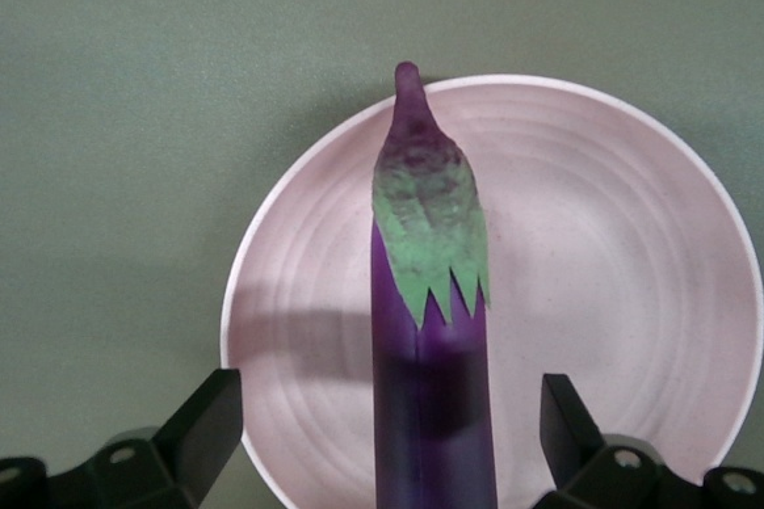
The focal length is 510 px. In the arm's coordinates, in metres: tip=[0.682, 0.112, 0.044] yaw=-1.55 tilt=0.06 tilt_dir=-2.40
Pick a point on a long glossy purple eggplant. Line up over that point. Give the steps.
Long glossy purple eggplant: at (436, 474)
Spot straight below the gripper: (392, 402)
Error right in the image ≈ 0.013 m
Error up in the image ≈ -0.013 m
Image right, in the arm's axes = (cos(yaw), sin(yaw)) = (cos(-1.55), sin(-1.55)) = (0.021, -1.000)
Image up, in the arm's axes = (-sin(yaw), cos(yaw)) = (1.000, 0.021)
Move = error right · image right + error up · image up = 0.013 · (0.021, -1.000) + (-0.013) · (1.000, 0.021) = (-0.013, -0.013) m
New position = tip + move = (0.682, 0.112) + (-0.013, -0.013) = (0.669, 0.099) m
Distance to move = √((-0.013)² + (-0.013)²) = 0.018 m
Lined up before the move (within 0.02 m)? 0.018 < 0.02, so yes
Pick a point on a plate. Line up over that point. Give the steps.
Plate: at (625, 280)
Spot straight below the gripper: (392, 402)
Error right in the image ≈ 0.093 m
Error up in the image ≈ 0.028 m
Image right, in the arm's axes = (cos(yaw), sin(yaw)) = (cos(-1.55), sin(-1.55)) = (0.021, -1.000)
Image up, in the arm's axes = (-sin(yaw), cos(yaw)) = (1.000, 0.021)
Move = error right · image right + error up · image up = 0.093 · (0.021, -1.000) + 0.028 · (1.000, 0.021) = (0.030, -0.092) m
New position = tip + move = (0.682, 0.112) + (0.030, -0.092) = (0.712, 0.020) m
Distance to move = √(0.030² + (-0.092)²) = 0.097 m
Lined up before the move (within 0.02 m)? 0.097 ≥ 0.02, so no
